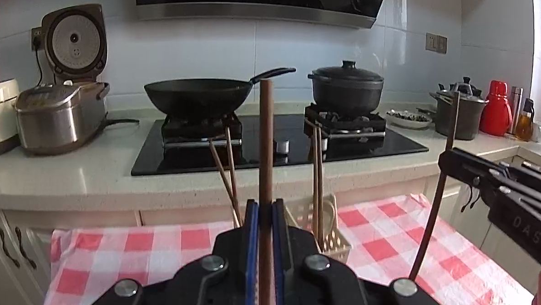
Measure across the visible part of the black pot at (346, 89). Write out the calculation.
Actual span: about 22.4 cm
Opposite edges: (313, 99), (383, 79)
Span in the image = sqrt((383 - 313)^2 + (99 - 79)^2) = 73 px
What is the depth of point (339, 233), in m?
0.372
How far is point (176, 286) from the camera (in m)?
0.067
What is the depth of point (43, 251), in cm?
48.7
